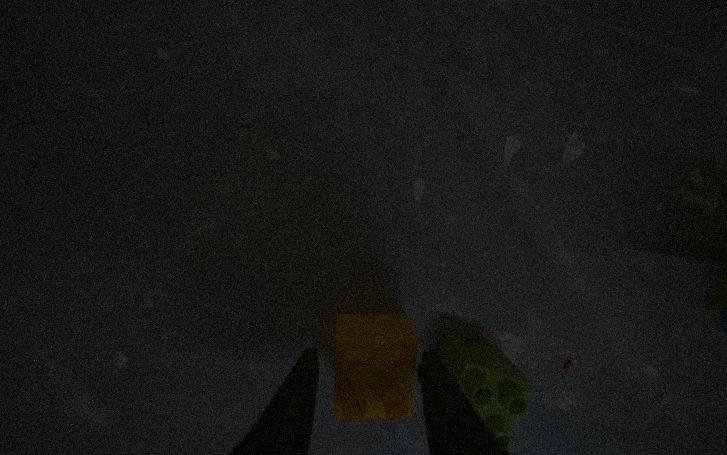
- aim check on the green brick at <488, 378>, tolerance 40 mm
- no
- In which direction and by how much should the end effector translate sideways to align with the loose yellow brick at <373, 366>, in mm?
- Close to 3 mm to the right.
